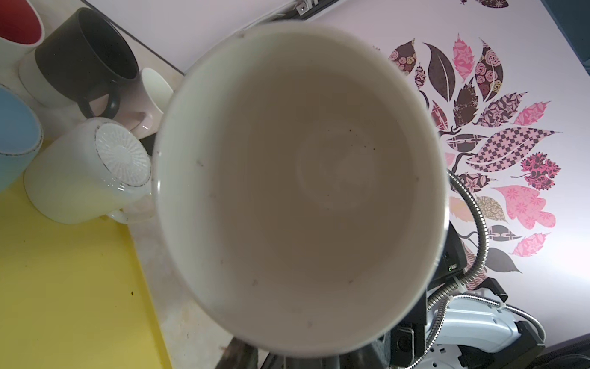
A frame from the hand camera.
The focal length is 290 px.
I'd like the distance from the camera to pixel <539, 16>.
roughly 72.1 cm
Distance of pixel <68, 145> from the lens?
roughly 27.6 cm
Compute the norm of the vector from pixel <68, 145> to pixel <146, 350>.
roughly 23.5 cm
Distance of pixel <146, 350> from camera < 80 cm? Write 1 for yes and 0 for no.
1
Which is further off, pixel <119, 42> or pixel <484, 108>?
pixel <484, 108>
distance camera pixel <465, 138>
roughly 74.2 cm
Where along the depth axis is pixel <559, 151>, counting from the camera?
roughly 69.7 cm
